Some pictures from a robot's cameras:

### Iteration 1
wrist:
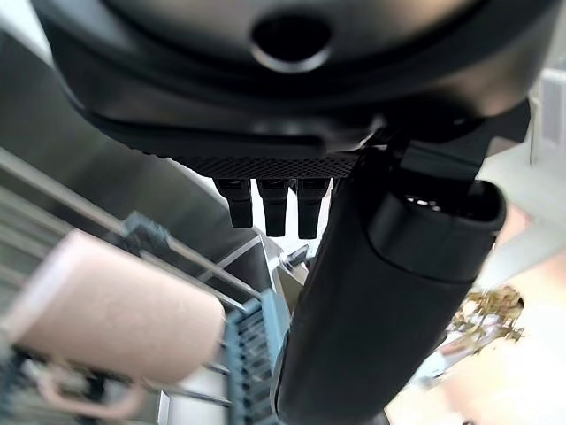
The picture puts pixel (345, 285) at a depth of 6.7 cm.
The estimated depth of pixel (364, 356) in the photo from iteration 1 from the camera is 7.5 cm.
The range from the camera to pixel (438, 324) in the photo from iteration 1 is 6.6 cm.

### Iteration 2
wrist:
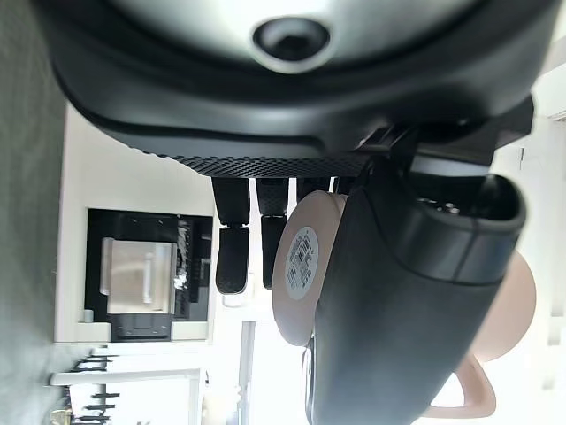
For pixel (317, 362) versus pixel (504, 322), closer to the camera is pixel (317, 362).
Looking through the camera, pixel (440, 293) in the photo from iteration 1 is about 6.2 cm away.
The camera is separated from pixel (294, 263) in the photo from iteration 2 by 12.9 cm.
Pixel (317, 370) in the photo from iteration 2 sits 8.4 cm from the camera.
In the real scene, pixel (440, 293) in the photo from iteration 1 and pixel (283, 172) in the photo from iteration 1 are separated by 5.2 cm, point to point.
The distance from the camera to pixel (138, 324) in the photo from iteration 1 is 17.5 cm.
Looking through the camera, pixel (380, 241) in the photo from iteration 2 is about 6.0 cm away.
